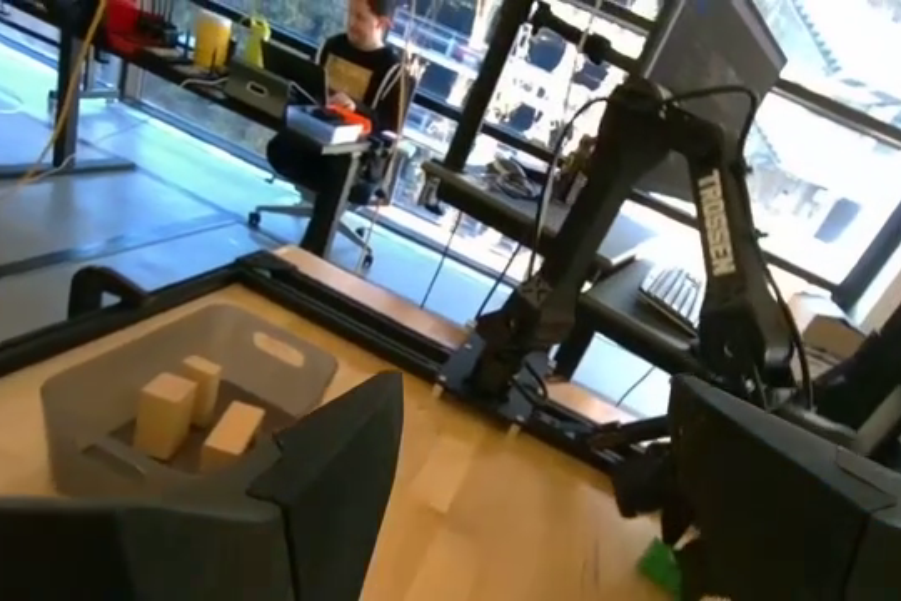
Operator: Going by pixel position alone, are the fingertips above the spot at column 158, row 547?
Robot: Yes
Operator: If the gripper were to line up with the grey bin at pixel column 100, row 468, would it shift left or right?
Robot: Left
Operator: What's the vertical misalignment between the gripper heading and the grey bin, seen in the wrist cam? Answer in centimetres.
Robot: Down 18.2 cm
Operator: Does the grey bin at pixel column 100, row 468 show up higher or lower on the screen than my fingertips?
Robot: Lower
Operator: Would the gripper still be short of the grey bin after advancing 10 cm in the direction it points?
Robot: Yes
